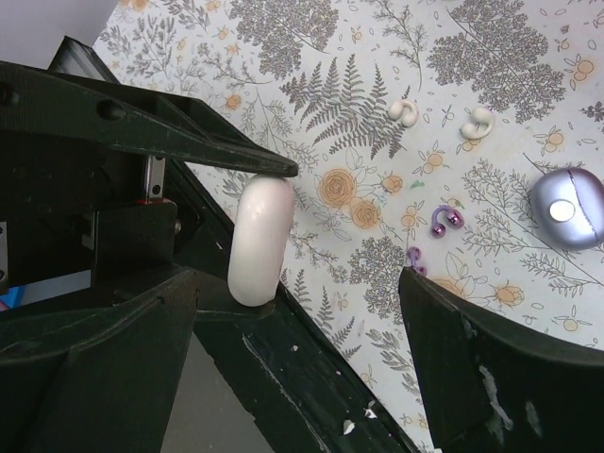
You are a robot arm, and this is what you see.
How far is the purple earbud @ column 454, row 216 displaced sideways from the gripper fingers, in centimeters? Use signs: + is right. 13.1
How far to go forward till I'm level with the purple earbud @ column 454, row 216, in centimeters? 13.3
